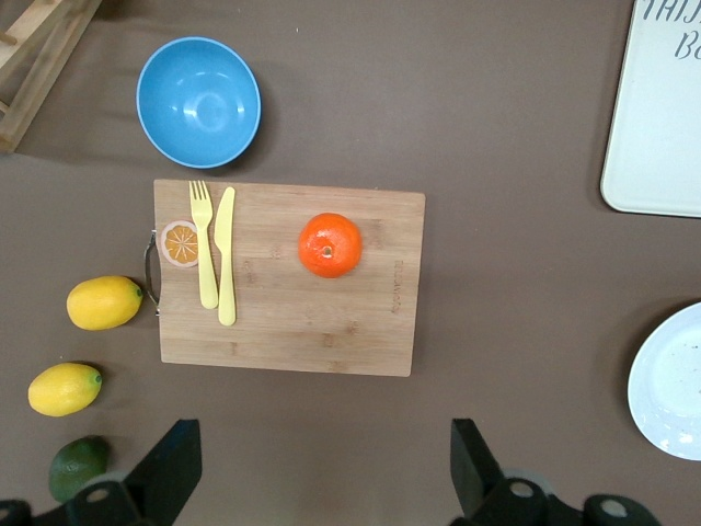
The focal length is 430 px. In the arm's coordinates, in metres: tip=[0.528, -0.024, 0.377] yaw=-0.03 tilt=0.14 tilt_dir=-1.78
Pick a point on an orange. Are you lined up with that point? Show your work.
Orange: pixel (330, 244)
Going straight down, the gripper lands at: (351, 258)
Gap right in the image ≈ -0.024 m
Gap up in the image ≈ 0.017 m
Image right, in the arm's axes = (cos(yaw), sin(yaw)) = (cos(-0.03), sin(-0.03)) = (1.000, -0.030)
Image up, in the arm's axes = (-sin(yaw), cos(yaw)) = (0.030, 1.000)
Move = gap right × image right + gap up × image up = -0.024 × (1.000, -0.030) + 0.017 × (0.030, 1.000) = (-0.023, 0.018) m
Target = tip + move = (0.528, -0.024) + (-0.023, 0.018) = (0.505, -0.006) m
Distance to move = √((-0.023)² + 0.018²) = 0.029 m
Lined up (within 0.02 m)? 0.029 ≥ 0.02, so no
